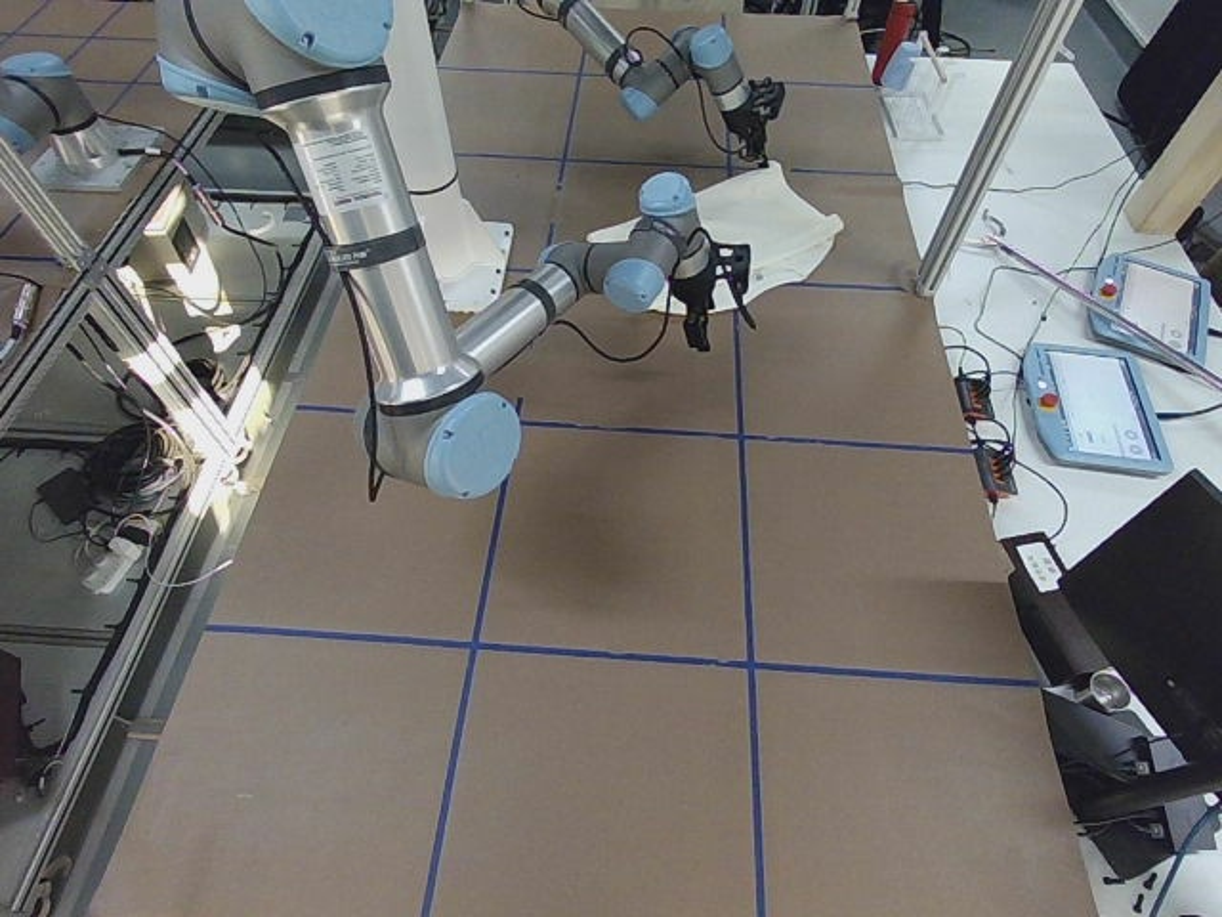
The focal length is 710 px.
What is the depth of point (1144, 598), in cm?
87.7
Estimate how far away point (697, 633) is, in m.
1.032
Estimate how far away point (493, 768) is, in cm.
92.7
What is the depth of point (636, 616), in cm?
104.6
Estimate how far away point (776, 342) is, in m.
1.366
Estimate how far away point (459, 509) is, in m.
1.152
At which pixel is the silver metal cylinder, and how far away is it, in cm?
(1106, 688), 106.2 cm
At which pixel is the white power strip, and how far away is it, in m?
(121, 556), 1.853 m
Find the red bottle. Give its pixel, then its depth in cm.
(898, 29), 197.9 cm
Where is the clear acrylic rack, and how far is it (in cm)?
(915, 111), 198.3 cm
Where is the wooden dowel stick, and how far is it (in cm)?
(923, 35), 193.6 cm
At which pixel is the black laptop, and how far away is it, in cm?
(1150, 595), 86.3 cm
